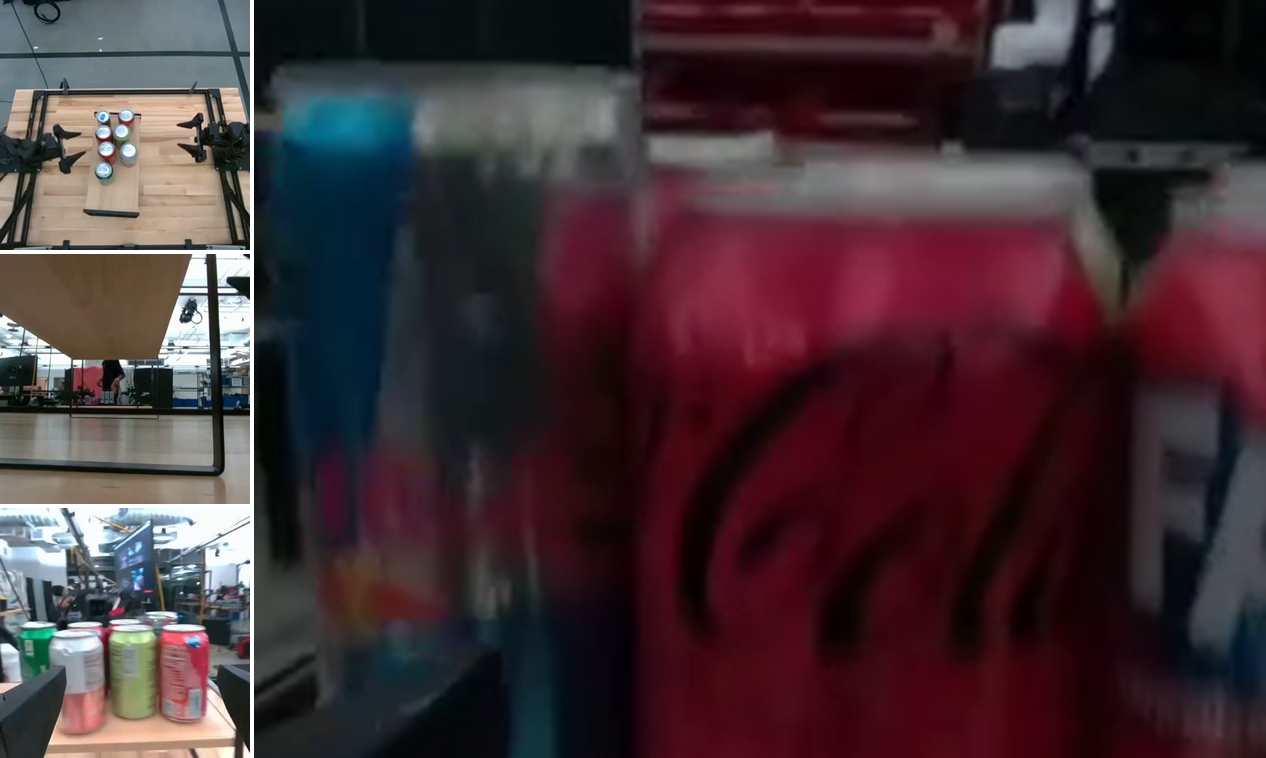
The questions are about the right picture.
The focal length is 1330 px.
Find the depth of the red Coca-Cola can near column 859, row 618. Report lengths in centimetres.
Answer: About 16.1 cm.
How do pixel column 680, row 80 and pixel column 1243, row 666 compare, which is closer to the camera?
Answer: Pixel column 1243, row 666.
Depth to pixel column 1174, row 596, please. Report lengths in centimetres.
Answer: About 16.2 cm.
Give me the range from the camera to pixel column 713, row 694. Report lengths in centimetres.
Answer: About 16.9 cm.
